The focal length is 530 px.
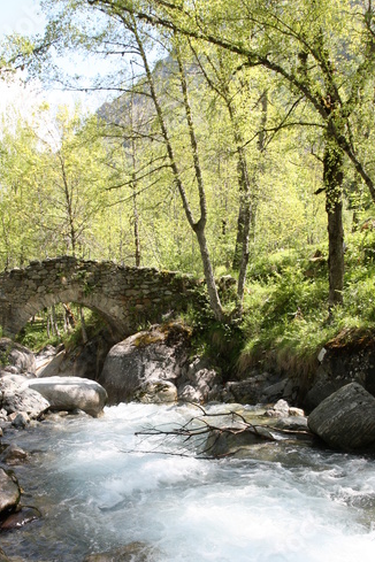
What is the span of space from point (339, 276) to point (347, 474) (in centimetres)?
526

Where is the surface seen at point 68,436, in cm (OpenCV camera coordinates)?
(-248, 324, 1063)

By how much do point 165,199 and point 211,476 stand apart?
9.58 meters

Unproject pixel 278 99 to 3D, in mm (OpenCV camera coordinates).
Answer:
(2273, -4401, 14653)

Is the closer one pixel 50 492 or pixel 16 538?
pixel 16 538

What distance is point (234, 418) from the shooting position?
1011 centimetres

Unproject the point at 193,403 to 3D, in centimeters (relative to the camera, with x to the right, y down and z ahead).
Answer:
(16, 301, 1264)

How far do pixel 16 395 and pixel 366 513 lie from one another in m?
8.90

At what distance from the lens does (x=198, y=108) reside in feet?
45.6

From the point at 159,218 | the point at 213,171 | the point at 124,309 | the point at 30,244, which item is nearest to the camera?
the point at 213,171

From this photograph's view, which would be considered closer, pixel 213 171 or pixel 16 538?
pixel 16 538

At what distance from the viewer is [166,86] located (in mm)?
14095

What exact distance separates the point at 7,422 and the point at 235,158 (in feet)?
26.8

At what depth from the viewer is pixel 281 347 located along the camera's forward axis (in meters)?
12.0

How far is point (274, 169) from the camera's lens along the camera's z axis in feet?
44.9

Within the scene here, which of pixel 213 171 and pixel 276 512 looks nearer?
pixel 276 512

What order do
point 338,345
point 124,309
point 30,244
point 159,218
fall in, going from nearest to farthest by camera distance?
point 338,345 < point 124,309 < point 159,218 < point 30,244

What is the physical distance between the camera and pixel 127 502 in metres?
6.90

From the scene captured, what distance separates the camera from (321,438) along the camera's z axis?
8532 millimetres

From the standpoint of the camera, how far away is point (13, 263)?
31356 millimetres

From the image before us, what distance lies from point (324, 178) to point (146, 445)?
20.9 feet

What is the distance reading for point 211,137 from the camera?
1382 centimetres

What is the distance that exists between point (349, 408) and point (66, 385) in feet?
24.1
